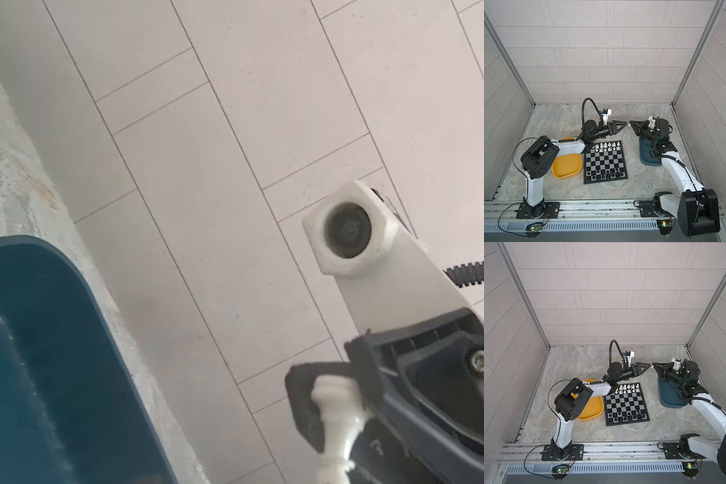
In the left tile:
Of point 11,457 and point 1,23, which sits deeper in the scene? Tell me briefly. Answer: Measured from the camera, the farther of point 11,457 and point 1,23 is point 1,23.
Estimate how far from the lens point 390,7 is. Tell me briefly. Answer: In camera coordinates, point 390,7 has a depth of 52.8 cm.
Can you see whether point 43,404 or point 215,252 is farther from the camera? Tell me briefly. Answer: Comparing how far point 43,404 and point 215,252 are from the camera, the farther is point 215,252.
Point 38,396 is how far from the camera? Tell me briefly. Answer: From where the picture was taken, point 38,396 is about 40.6 cm away.
